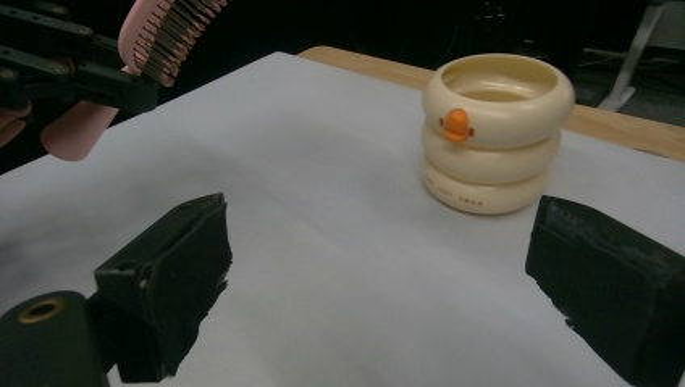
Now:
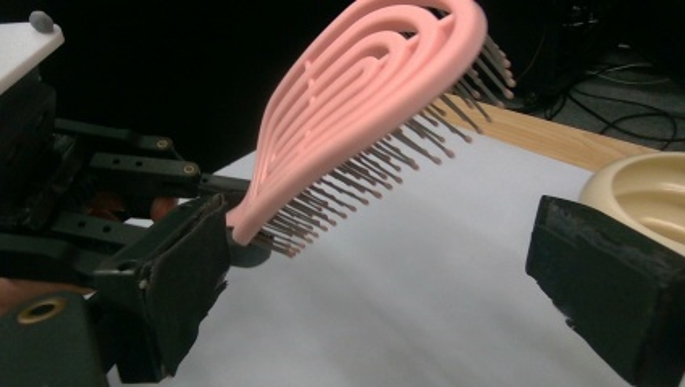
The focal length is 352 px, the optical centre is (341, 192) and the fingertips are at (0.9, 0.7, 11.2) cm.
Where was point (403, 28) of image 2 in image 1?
out of view
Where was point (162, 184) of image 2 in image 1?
[58, 41]
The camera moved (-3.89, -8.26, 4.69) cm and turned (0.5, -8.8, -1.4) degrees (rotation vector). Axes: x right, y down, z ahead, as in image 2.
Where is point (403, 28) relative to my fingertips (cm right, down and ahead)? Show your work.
Same point in image 1: out of view, so can't triangulate
Depth ≈ 10.0 cm
Right of the camera = (x - centre x) · depth / focal length = (403 - 341) · 10.0 / 352 = 1.8 cm
Down from the camera = (y - centre y) · depth / focal length = (28 - 192) · 10.0 / 352 = -4.7 cm
Offset = (right, down, depth) - fingertips = (1.8, -4.7, 10.0) - (0.9, 0.7, 11.2) = (0.9, -5.4, -1.2) cm
Would closing now pinch that exact spot? no
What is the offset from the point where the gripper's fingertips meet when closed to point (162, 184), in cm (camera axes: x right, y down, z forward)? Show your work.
Same point in image 1: (58, 41)
Lens distortion: small
Without the rotation = (58, 41) rotated by (-0.5, 8.8, 1.4) degrees = (142, 54)
Shift in y = 54 - 184 = -130 px
Pixels from centre = 54 - 192 = -138 px
Depth = (focal length · move down - pixels from centre · move ahead) / shift = (352 · (-8.26) - (-138) · 4.69) / (-130) = (-2907.52 - (-647.22)) / (-130) = -2260.3 / (-130) = 17.4 cm
Right of the camera = (x - centre x) · depth / focal length = (162 - 341) · 17.4 / 352 = -8.8 cm
Down from the camera = (y - centre y) · depth / focal length = (184 - 192) · 17.4 / 352 = -0.4 cm
Offset = (right, down, depth) - fingertips = (-8.8, -0.4, 17.4) - (0.9, 0.7, 11.2) = (-9.7, -1.1, 6.2) cm
Would closing now pinch that exact spot? no
